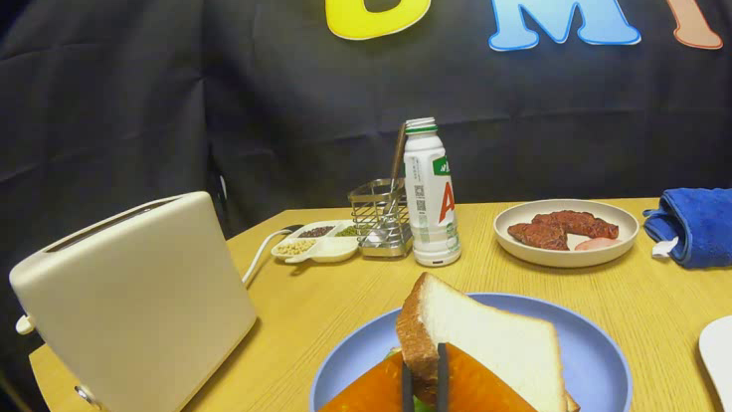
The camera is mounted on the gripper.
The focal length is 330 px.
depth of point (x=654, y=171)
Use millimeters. Seen from the camera, point (x=654, y=171) lies at a depth of 530 mm.
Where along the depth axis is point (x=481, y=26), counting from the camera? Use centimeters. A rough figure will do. The depth of point (x=481, y=26) is 62 cm.
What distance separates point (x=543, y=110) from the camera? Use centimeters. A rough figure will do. Along the camera's viewing axis, point (x=543, y=110) is 62 cm out.
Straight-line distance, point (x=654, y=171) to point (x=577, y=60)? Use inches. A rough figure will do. The distance of point (x=654, y=171) from point (x=577, y=60) is about 14 in.
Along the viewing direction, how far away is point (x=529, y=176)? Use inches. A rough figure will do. The z-distance from the camera to point (x=529, y=176) is 26 in.
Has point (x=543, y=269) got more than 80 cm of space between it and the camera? No
